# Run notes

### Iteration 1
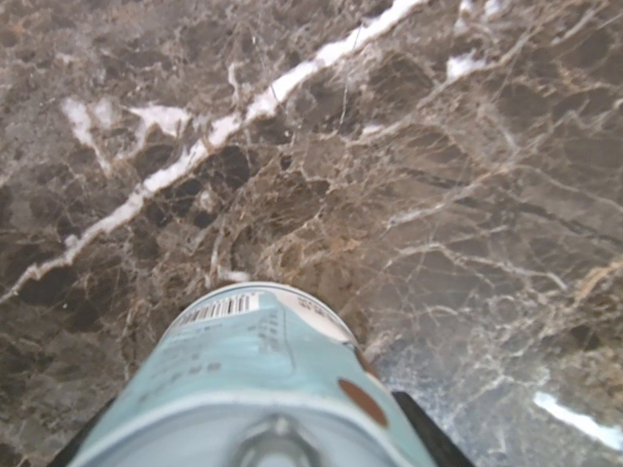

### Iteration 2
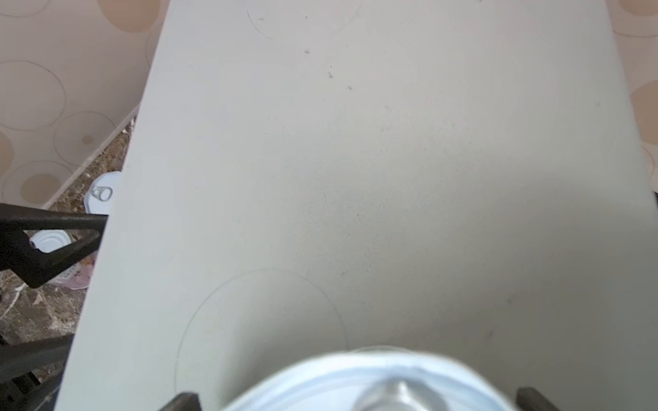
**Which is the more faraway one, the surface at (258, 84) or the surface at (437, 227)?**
the surface at (258, 84)

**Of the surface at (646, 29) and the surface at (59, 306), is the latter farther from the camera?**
yes

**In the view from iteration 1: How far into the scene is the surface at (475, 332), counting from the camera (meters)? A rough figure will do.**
approx. 0.12 meters


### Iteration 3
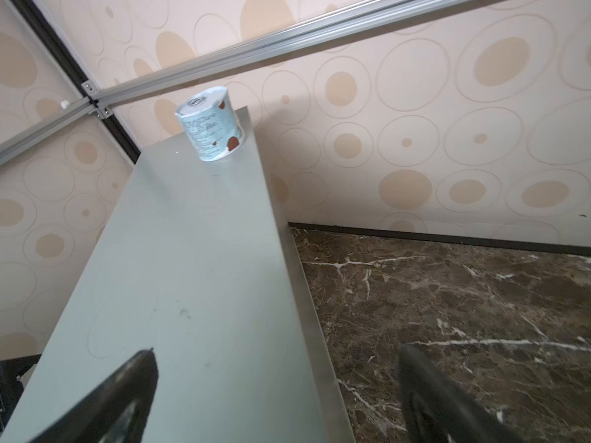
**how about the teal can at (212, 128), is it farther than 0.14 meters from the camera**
yes


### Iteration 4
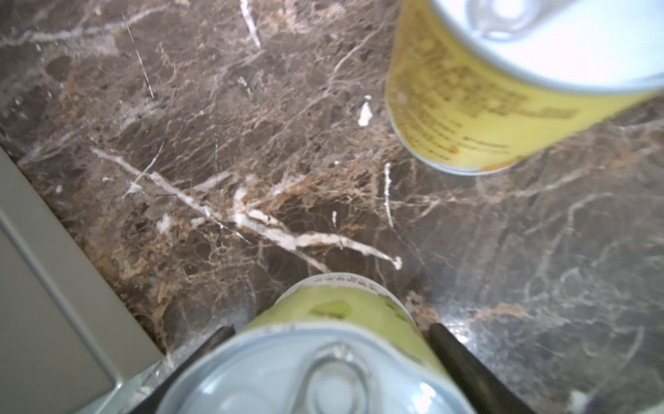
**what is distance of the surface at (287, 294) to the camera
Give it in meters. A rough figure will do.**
approx. 0.11 meters

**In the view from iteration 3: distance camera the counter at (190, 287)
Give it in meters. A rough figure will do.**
approx. 0.19 meters


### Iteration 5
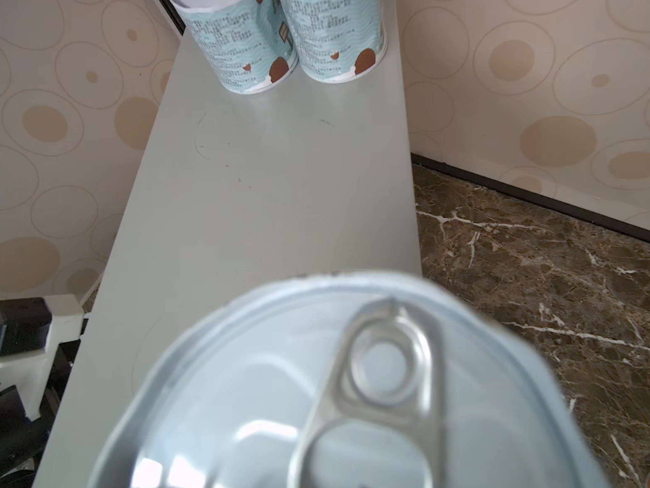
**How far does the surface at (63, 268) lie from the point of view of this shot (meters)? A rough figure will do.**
approx. 0.65 meters

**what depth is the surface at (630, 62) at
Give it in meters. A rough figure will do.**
approx. 0.30 meters

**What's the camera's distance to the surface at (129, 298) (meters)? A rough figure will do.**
approx. 0.19 meters


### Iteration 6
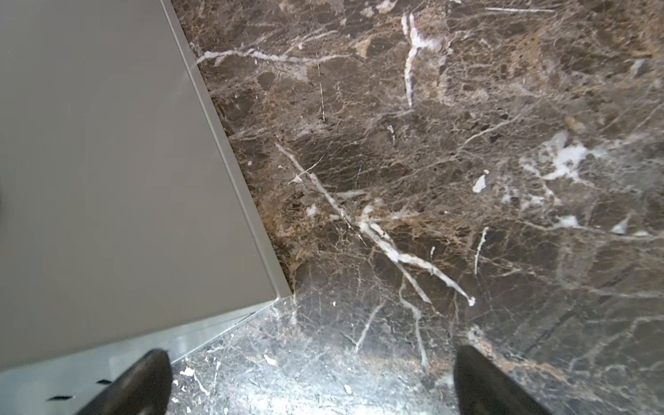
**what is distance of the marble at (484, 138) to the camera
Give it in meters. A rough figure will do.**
approx. 0.20 meters

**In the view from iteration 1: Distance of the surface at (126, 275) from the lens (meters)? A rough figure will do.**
approx. 0.11 meters

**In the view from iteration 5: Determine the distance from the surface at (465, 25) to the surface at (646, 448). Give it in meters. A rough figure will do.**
approx. 0.59 meters

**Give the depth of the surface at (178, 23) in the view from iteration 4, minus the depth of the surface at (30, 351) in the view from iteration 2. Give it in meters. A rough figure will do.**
-0.03 meters

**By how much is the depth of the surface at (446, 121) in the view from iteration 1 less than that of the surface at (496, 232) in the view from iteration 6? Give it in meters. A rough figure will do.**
0.08 meters

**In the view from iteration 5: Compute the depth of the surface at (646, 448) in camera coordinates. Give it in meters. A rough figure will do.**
approx. 0.34 meters

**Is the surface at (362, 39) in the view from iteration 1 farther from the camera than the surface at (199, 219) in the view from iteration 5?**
no

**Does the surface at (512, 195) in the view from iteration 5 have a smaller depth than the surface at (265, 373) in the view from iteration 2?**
no

